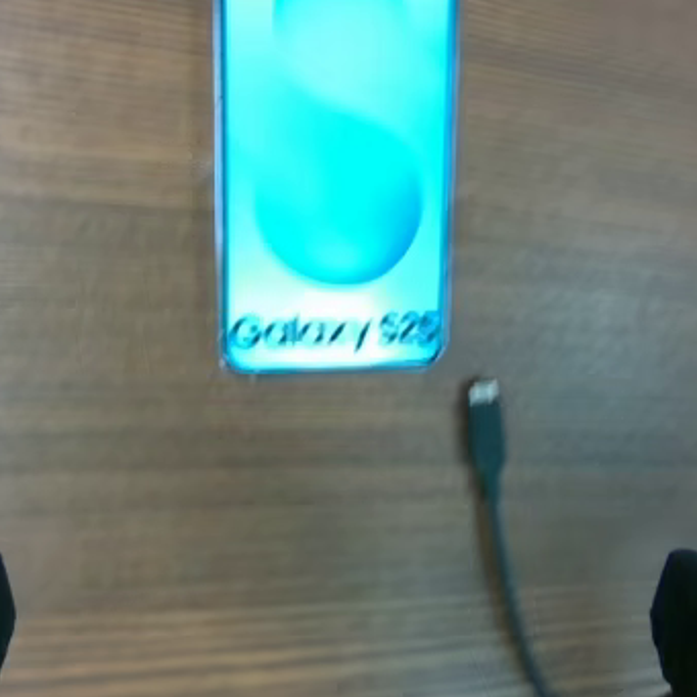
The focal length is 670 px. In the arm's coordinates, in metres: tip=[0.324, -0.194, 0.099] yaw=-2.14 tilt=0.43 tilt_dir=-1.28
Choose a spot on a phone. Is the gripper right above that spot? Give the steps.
Phone: pixel (334, 56)
Going straight down, the gripper lands at: (228, 413)
Offset right in the image: about 0.029 m
Offset up in the image: about 0.104 m
Image right, in the arm's axes = (cos(yaw), sin(yaw)) = (cos(-2.14), sin(-2.14)) = (-0.539, -0.842)
Image up, in the arm's axes = (-sin(yaw), cos(yaw)) = (0.842, -0.539)
Move = offset right * image right + offset up * image up = 0.029 * (-0.539, -0.842) + 0.104 * (0.842, -0.539) = (0.072, -0.080) m
Target = tip + move = (0.324, -0.194) + (0.072, -0.080) = (0.396, -0.274) m
Distance to move = sqrt(0.072^2 + (-0.080)^2) = 0.108 m
Lined up (within 0.02 m)? 0.108 >= 0.02, so no
